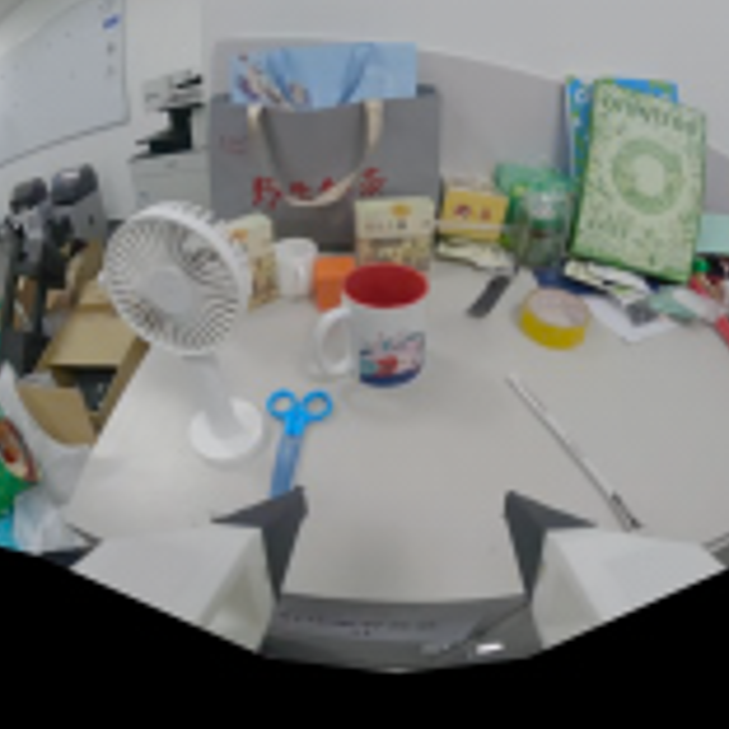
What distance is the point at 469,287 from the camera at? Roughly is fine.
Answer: 53 centimetres from the camera.
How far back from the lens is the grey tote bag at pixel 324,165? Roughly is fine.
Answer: 47 centimetres.
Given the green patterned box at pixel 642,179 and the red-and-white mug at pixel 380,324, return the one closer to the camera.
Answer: The red-and-white mug is the nearer one.
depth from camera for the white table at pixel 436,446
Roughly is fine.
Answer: Roughly 35 centimetres from the viewpoint.
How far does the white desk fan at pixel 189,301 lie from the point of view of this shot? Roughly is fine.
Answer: That's 25 centimetres.
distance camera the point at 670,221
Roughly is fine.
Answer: 45 centimetres.
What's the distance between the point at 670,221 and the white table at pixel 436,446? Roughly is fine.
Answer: Somewhere around 48 centimetres.
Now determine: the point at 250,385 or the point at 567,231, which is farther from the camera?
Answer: the point at 567,231
